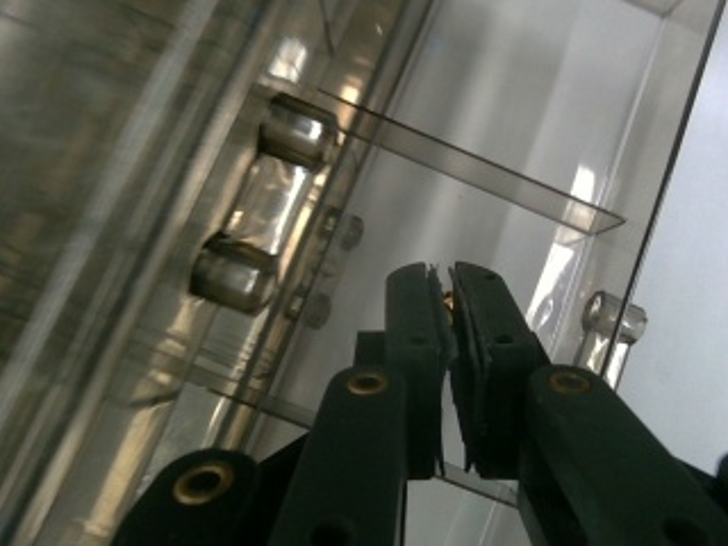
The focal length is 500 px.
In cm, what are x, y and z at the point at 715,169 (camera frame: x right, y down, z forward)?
(12.7, -3.7, 17.0)

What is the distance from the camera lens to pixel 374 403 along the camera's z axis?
0.068 m

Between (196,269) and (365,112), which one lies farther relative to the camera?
(365,112)

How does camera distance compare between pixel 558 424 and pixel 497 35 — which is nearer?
pixel 558 424

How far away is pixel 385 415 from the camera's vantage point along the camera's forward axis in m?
0.066

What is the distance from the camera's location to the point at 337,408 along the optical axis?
0.068m

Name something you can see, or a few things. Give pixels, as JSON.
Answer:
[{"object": "clear handle", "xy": [253, 224]}]

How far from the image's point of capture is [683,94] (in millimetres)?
174

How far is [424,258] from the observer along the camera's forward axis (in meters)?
0.166

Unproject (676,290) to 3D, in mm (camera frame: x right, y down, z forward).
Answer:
(109, 6, 165)

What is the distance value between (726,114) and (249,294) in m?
0.188

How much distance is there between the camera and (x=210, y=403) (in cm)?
16.0

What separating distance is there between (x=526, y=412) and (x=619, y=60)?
0.526 feet

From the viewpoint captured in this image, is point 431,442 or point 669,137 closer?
point 431,442

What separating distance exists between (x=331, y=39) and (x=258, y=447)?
0.141m

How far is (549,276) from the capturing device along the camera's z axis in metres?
0.166

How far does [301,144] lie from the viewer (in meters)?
0.081

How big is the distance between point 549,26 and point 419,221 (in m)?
0.089
